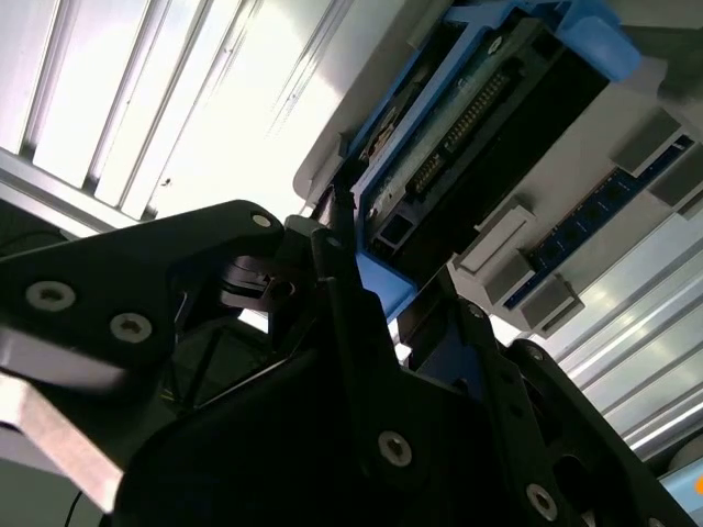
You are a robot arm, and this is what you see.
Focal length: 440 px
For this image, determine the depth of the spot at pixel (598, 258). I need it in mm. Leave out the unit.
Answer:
291
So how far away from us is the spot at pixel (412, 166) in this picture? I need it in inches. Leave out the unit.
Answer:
4.9
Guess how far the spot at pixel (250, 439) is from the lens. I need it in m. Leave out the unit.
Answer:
0.062
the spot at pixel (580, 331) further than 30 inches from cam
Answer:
no
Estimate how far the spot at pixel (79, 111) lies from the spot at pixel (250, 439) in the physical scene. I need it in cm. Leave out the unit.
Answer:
27.0
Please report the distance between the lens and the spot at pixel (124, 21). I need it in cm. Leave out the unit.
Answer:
23.2
